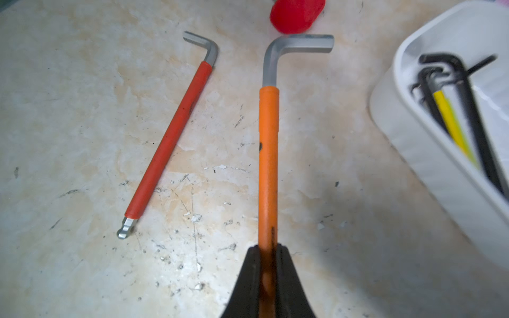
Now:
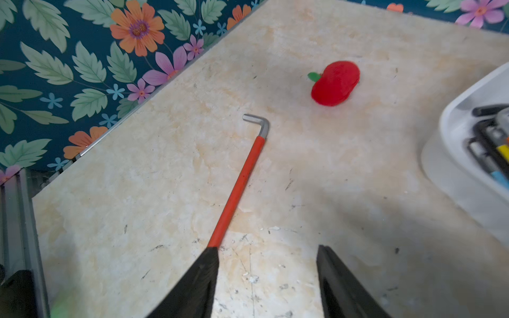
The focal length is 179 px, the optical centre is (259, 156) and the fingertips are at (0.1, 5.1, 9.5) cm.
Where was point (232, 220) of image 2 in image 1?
[170, 159]
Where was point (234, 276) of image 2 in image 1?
[173, 216]
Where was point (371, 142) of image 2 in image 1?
[327, 81]
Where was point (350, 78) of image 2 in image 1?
[315, 2]
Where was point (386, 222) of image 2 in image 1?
[331, 160]
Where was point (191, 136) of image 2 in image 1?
[109, 55]
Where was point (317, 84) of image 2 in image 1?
[278, 4]
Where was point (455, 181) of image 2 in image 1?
[396, 121]
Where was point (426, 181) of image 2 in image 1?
[370, 122]
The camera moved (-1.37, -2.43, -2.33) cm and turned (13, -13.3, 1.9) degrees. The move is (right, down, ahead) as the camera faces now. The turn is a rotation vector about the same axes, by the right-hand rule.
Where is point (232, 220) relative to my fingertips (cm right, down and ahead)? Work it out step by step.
Same point in image 1: (170, 159)
Lens distortion: small, but non-square pixels can throw off triangulation
Depth ≈ 22.5 cm
Right of the camera ≈ -3.4 cm
Down from the camera ≈ 7.6 cm
Offset = (right, down, depth) - fingertips = (-3.4, 7.6, 22.5) - (0.1, 5.1, 9.5) = (-3.5, 2.5, 13.0) cm
Between the fingers? no
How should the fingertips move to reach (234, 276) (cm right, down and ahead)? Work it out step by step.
Same point in image 1: (173, 216)
Lens distortion: small
Corrected for the turn = (173, 216) rotated by (-13, 13.3, -1.9) degrees = (216, 261)
Disparity in x = 216 - 234 = -18 px
Pixels from centre = 216 - 259 = -43 px
Depth = (focal length * move right - pixels from centre * move ahead) / disparity = (179 * (-1.37) - (-43) * (-2.33)) / (-18) = (-245.23 - 100.19) / (-18) = -345.42 / (-18) = 19.2 cm
Right of the camera ≈ -2.7 cm
Down from the camera ≈ 12.1 cm
Offset = (right, down, depth) - fingertips = (-2.7, 12.1, 19.2) - (0.1, 5.1, 9.5) = (-2.8, 7.0, 9.7) cm
Between the fingers? no
